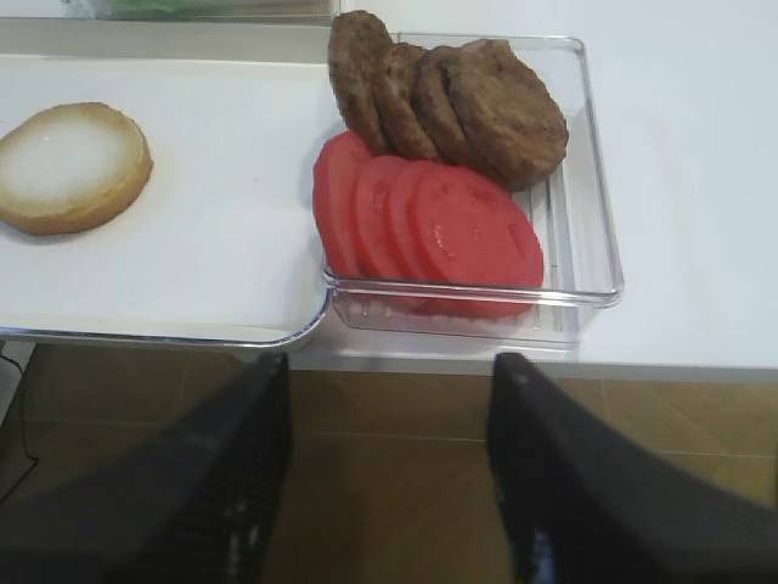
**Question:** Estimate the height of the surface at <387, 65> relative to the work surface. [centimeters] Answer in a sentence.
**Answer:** Its height is 5.8 centimetres.

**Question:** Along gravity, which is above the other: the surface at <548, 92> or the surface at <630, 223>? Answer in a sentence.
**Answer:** It's the surface at <548, 92>.

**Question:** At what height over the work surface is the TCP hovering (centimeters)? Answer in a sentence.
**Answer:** The drop is 14.1 centimetres.

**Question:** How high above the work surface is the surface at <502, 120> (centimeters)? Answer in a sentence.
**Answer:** Its height is 4.6 centimetres.

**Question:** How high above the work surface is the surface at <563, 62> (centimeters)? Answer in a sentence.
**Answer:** Its height is 3.4 centimetres.

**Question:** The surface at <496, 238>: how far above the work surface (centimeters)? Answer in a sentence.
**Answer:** It's 2.1 centimetres up.

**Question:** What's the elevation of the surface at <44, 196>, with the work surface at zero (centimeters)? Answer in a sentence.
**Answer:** Its height is 0.0 centimetres.

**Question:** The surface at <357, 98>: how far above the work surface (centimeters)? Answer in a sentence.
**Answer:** It's 5.9 centimetres up.

